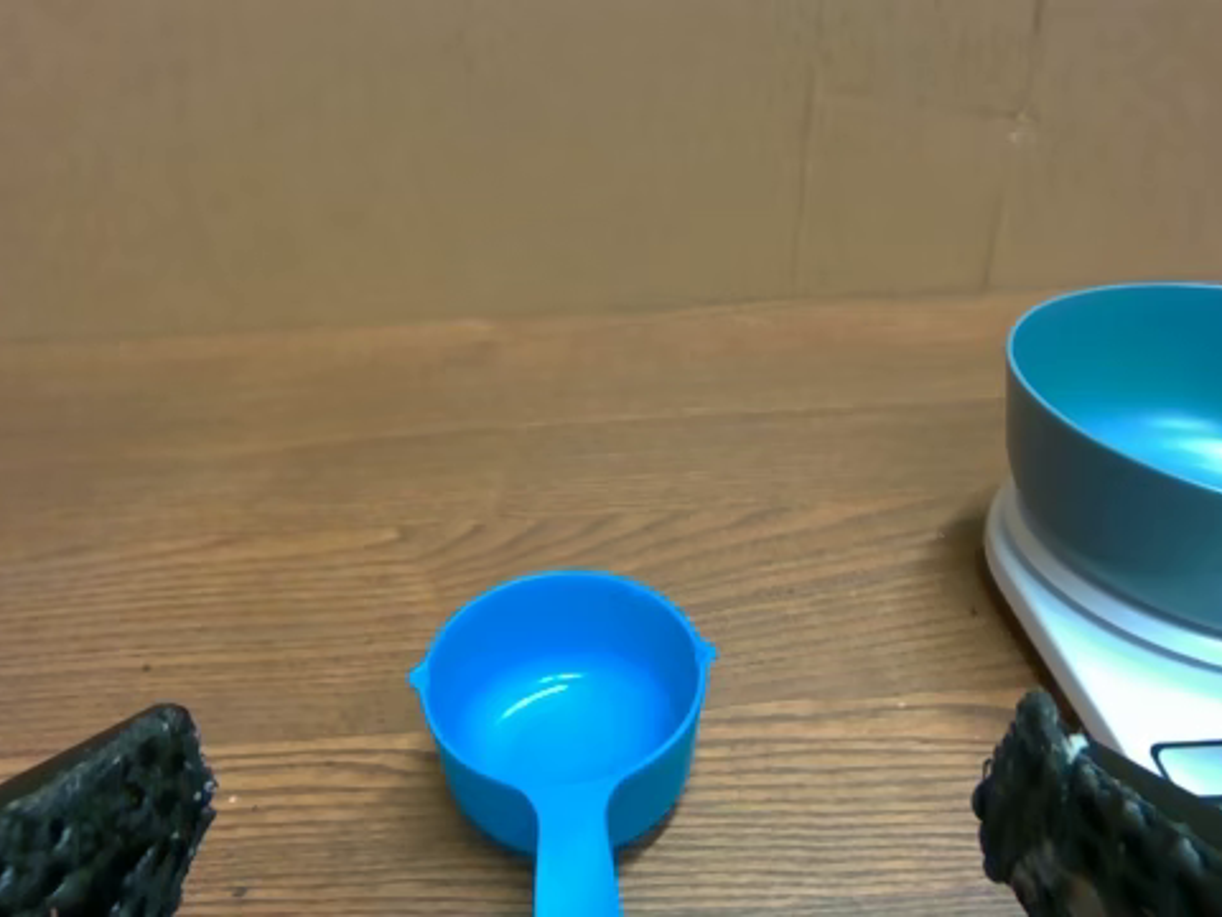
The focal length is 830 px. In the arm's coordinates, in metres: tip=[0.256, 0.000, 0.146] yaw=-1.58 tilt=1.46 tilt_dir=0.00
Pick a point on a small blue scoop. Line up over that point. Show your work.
Small blue scoop: pixel (561, 673)
Going straight down, the gripper lands: below the image
Offset right in the image ≈ -0.022 m
Offset up in the image ≈ 0.154 m
Image right, in the arm's axes = (cos(yaw), sin(yaw)) = (cos(-1.58), sin(-1.58)) = (-0.009, -1.000)
Image up, in the arm's axes = (-sin(yaw), cos(yaw)) = (1.000, -0.009)
Move = offset right × image right + offset up × image up = -0.022 × (-0.009, -1.000) + 0.154 × (1.000, -0.009) = (0.154, 0.021) m
Goal = tip + move = (0.256, 0.000) + (0.154, 0.021) = (0.410, 0.021) m
Length of the move = √(0.154² + 0.021²) = 0.155 m
Lined up before the move (within 0.02 m)? 0.155 ≥ 0.02, so no
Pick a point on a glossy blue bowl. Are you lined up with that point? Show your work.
Glossy blue bowl: pixel (1215, 403)
Going straight down, the gripper lands: below the image
Offset right in the image ≈ 0.258 m
Offset up in the image ≈ 0.251 m
Image right, in the arm's axes = (cos(yaw), sin(yaw)) = (cos(-1.58), sin(-1.58)) = (-0.009, -1.000)
Image up, in the arm's axes = (-sin(yaw), cos(yaw)) = (1.000, -0.009)
Move = offset right × image right + offset up × image up = 0.258 × (-0.009, -1.000) + 0.251 × (1.000, -0.009) = (0.249, -0.260) m
Goal = tip + move = (0.256, 0.000) + (0.249, -0.260) = (0.505, -0.260) m
Length of the move = √(0.249² + (-0.260)²) = 0.360 m
Lined up (within 0.02 m)? 0.360 ≥ 0.02, so no
